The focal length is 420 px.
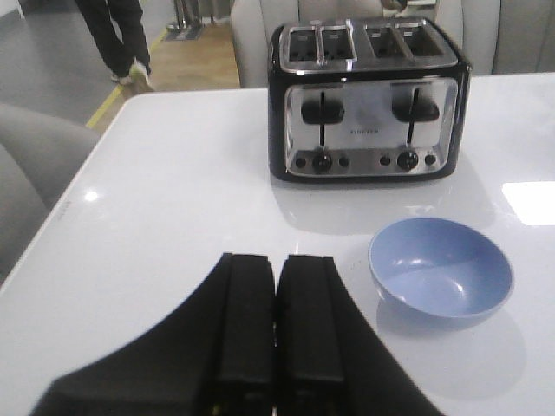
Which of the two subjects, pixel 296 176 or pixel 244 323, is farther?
pixel 296 176

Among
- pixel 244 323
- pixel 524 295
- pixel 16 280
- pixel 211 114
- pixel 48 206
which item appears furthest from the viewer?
pixel 211 114

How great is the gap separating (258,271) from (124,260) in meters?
0.47

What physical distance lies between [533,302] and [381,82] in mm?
292

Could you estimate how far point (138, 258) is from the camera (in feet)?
1.74

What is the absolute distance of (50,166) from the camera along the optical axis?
2.396 feet

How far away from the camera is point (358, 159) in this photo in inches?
22.96

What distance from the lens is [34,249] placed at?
55.6cm

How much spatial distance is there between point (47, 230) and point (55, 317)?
0.529 ft

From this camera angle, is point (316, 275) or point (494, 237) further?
point (494, 237)

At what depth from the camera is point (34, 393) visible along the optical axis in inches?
15.66

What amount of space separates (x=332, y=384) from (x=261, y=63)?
1.34m

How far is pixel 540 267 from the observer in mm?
479

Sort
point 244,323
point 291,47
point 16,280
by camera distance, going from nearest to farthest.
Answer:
point 244,323 < point 16,280 < point 291,47

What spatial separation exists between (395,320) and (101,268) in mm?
347

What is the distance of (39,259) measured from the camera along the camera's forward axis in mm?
539

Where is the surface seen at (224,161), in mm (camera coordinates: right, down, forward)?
(-88, -44, 690)

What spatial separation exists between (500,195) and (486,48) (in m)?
0.91

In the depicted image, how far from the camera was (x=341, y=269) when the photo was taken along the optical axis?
49.5 cm

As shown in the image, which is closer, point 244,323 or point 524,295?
point 244,323

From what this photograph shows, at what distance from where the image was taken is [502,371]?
38.6cm

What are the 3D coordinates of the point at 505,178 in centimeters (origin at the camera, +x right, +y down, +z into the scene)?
(32.2, -1.4, 60.8)

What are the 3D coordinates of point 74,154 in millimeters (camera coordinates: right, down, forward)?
(-359, -60, 753)
